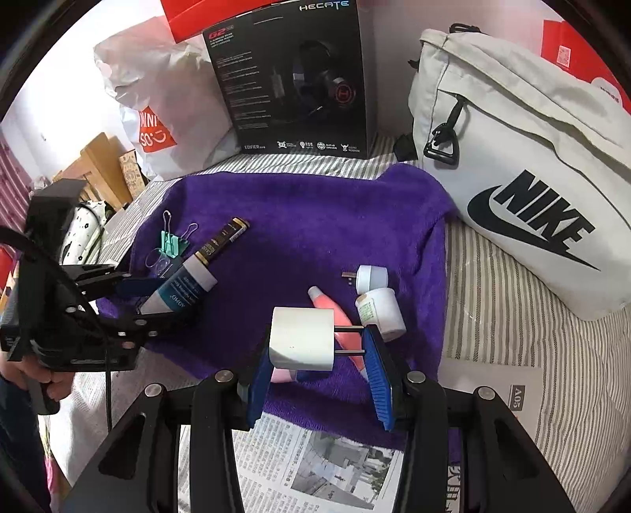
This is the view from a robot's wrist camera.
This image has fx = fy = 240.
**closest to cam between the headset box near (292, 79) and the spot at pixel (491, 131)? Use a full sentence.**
In the comparison between the headset box near (292, 79) and the spot at pixel (491, 131), the closer to the camera is the spot at pixel (491, 131).

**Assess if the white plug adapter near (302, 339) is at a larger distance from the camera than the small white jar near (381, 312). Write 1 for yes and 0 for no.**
0

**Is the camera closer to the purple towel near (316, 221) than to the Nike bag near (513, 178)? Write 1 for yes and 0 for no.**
0

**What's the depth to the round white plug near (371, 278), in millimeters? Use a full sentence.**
Along the camera's viewing axis, the round white plug near (371, 278) is 175 mm out.

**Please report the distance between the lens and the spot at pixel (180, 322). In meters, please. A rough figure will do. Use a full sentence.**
Along the camera's viewing axis, the spot at pixel (180, 322) is 0.18 m out.

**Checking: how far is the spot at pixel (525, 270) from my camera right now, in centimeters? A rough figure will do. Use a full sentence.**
In this image, the depth of the spot at pixel (525, 270) is roughly 18 cm.

